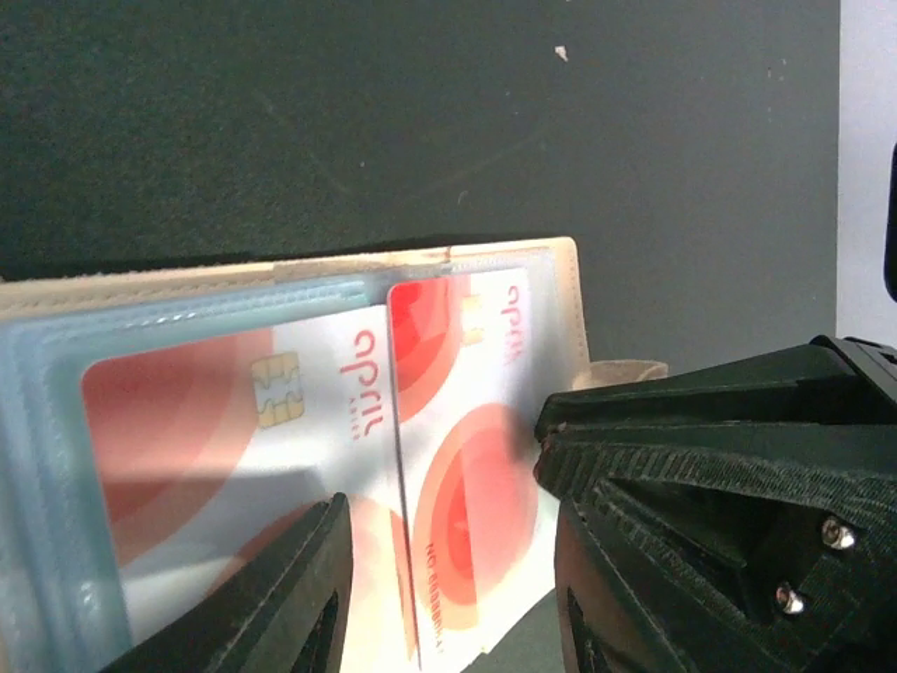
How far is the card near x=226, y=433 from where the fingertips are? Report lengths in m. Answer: 0.041m.
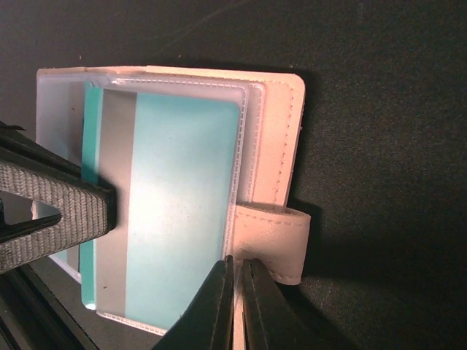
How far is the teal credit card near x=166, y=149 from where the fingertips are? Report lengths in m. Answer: 0.049m.
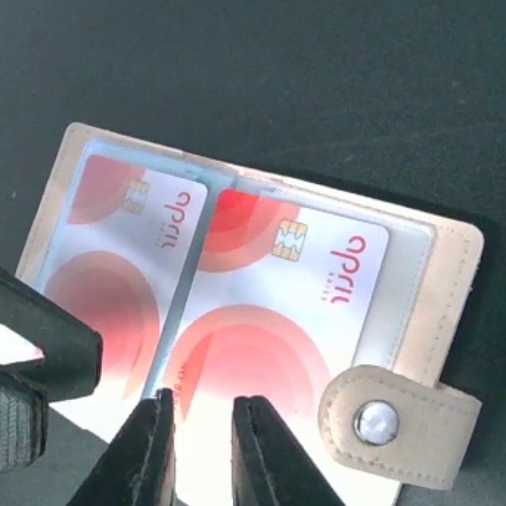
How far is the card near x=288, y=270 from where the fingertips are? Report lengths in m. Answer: 0.080m.
